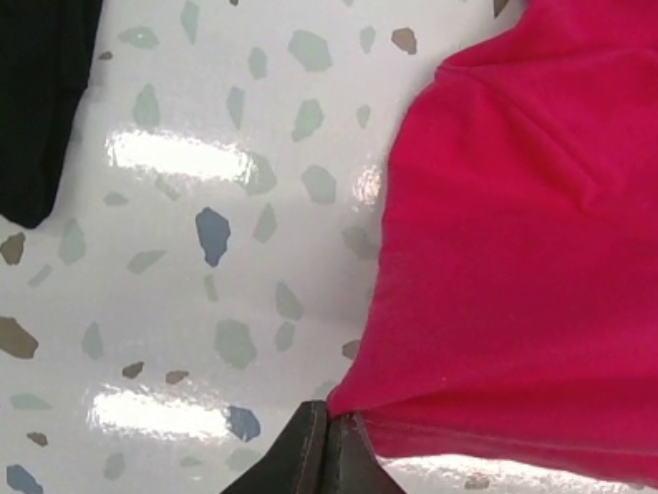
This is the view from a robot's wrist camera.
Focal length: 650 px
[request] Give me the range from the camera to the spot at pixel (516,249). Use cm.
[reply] 26.7 cm
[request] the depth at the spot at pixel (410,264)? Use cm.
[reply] 26.1 cm
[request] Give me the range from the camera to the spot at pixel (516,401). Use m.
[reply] 0.253 m
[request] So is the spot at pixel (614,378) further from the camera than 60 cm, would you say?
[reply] No
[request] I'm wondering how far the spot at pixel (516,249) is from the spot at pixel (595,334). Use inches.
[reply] 1.9 in
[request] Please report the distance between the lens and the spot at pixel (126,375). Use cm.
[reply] 24.8 cm
